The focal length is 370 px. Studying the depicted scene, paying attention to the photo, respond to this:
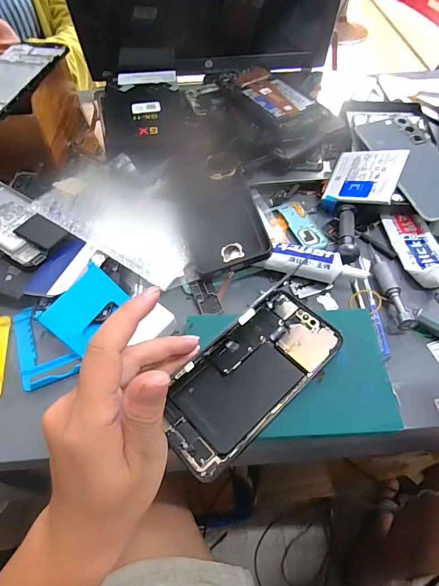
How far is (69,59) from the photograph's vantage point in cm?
64.4

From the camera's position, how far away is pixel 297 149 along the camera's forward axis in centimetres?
42.6

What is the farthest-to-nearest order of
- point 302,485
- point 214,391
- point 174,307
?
point 302,485, point 174,307, point 214,391

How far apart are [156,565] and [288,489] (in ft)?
0.947

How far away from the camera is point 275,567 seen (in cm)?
82.8

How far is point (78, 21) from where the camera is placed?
475mm

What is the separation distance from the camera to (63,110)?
0.460m

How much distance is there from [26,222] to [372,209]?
0.372m

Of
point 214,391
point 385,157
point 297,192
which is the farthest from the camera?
point 297,192

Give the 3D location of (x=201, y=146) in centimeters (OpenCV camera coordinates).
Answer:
(-2.1, -17.6, 44.6)

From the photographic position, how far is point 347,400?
0.961ft

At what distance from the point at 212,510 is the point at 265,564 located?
28.5 centimetres

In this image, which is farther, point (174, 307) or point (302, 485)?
point (302, 485)

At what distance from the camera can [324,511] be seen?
0.867 meters

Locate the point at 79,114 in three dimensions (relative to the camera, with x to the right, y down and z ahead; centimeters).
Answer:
(-19.4, -24.7, 51.6)

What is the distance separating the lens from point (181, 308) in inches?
14.19

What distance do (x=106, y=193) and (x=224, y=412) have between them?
271 mm

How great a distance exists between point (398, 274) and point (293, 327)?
0.142 meters

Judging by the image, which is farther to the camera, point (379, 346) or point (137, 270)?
point (137, 270)

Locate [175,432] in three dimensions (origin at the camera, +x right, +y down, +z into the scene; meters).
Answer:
(-0.033, 0.104, 0.277)

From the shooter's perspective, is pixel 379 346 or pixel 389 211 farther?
pixel 389 211

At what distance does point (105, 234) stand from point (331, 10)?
0.428 metres

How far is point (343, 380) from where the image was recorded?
0.301 m
